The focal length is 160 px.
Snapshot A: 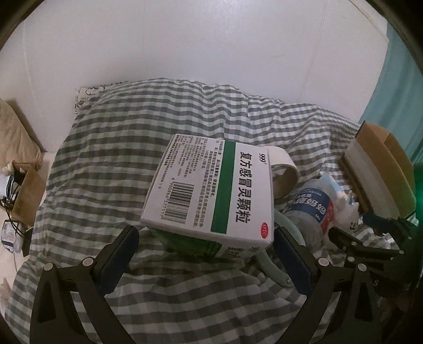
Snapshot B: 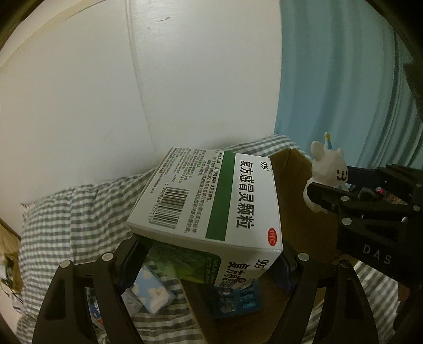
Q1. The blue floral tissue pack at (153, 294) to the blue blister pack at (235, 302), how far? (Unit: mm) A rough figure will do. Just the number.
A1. 116

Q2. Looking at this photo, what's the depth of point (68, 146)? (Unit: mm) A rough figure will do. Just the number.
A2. 258

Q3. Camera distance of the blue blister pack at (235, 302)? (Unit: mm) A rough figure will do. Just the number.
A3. 167

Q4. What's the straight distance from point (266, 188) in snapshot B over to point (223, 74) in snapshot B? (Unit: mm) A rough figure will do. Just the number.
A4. 285

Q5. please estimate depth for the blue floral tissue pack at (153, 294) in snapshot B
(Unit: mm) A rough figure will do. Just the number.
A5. 184

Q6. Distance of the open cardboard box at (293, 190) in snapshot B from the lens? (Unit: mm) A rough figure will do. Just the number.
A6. 245

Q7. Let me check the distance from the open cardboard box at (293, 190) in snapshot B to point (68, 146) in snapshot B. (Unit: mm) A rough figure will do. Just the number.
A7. 461

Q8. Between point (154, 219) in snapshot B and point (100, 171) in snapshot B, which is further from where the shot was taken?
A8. point (100, 171) in snapshot B

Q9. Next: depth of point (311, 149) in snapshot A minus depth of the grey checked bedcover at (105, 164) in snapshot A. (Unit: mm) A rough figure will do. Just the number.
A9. 54

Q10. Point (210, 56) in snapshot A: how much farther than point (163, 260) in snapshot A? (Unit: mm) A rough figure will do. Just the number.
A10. 123

